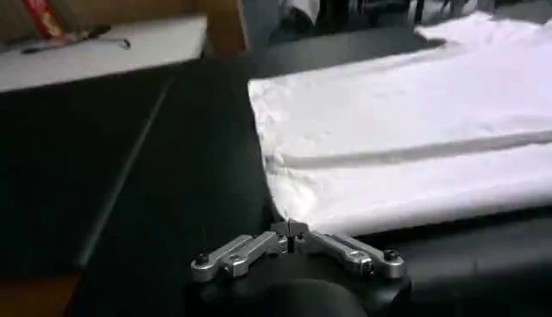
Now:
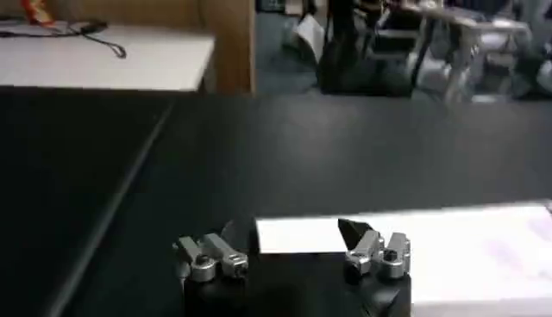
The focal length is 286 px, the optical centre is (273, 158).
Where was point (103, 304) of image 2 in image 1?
[144, 195]
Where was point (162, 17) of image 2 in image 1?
[157, 10]
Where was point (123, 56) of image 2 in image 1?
[128, 46]
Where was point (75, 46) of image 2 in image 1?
[88, 48]
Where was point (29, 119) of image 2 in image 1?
[64, 103]
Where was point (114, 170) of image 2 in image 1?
[136, 122]
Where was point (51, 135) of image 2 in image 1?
[83, 110]
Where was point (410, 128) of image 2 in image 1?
[387, 47]
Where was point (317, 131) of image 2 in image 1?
[302, 65]
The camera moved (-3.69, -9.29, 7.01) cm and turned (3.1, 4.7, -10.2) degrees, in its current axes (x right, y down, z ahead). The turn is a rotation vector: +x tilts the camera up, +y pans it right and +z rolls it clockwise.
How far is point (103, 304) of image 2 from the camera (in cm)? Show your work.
In image 1: (144, 195)
Lens distortion: small
Corrected for the turn = (144, 195) rotated by (-3.1, -4.7, 10.2) degrees = (108, 186)
Shift in y = 186 - 304 = -118 px
Pixels from centre = 186 - 158 = 28 px
Depth = (focal length · move down - pixels from centre · move ahead) / shift = (286 · (-9.29) - 28 · 7.01) / (-118) = (-2656.94 - 196.28) / (-118) = -2853.22 / (-118) = 24.2 cm
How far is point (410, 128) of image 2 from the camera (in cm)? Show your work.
In image 1: (387, 47)
Lens distortion: small
Corrected for the turn = (387, 47) rotated by (-3.1, -4.7, 10.2) degrees = (375, 86)
Shift in y = 86 - 128 = -42 px
Pixels from centre = 86 - 158 = -72 px
Depth = (focal length · move down - pixels from centre · move ahead) / shift = (286 · (-9.29) - (-72) · 7.01) / (-42) = (-2656.94 - (-504.72)) / (-42) = -2152.22 / (-42) = 51.2 cm
